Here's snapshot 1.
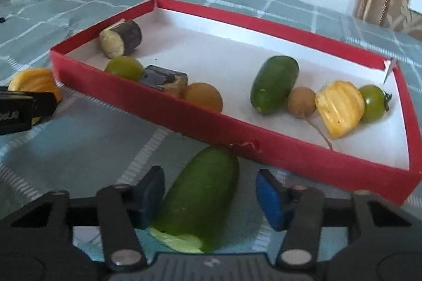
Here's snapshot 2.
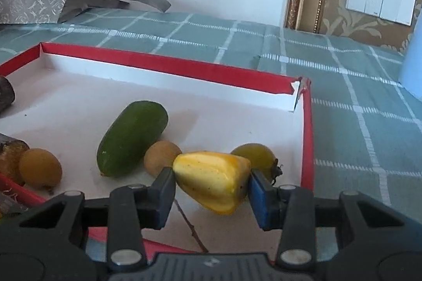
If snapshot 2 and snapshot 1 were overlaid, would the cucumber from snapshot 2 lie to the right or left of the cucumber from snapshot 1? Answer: left
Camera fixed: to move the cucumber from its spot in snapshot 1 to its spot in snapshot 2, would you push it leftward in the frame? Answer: yes
